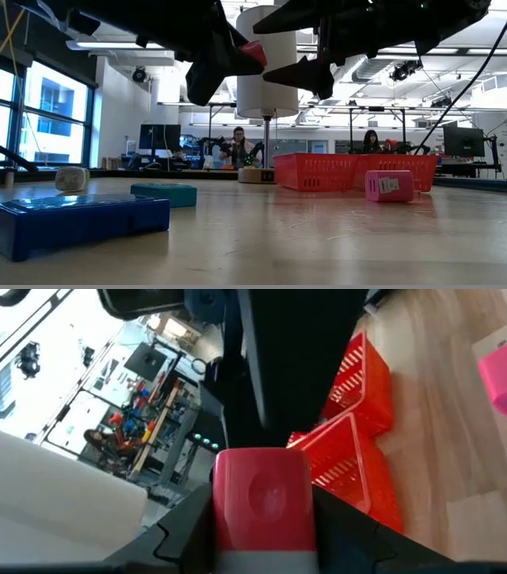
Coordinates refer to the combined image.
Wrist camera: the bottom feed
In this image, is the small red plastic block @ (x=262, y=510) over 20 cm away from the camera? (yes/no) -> no
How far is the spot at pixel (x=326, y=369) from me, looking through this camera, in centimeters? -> It's roughly 7.3 cm from the lens.
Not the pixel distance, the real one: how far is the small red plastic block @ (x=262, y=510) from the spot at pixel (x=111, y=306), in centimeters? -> Around 12.3 cm, point to point.
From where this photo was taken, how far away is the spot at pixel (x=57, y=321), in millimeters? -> 3283 mm or so.
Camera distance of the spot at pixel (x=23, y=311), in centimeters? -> Looks like 268.4 cm.
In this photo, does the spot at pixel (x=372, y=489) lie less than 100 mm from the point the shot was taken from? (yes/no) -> no
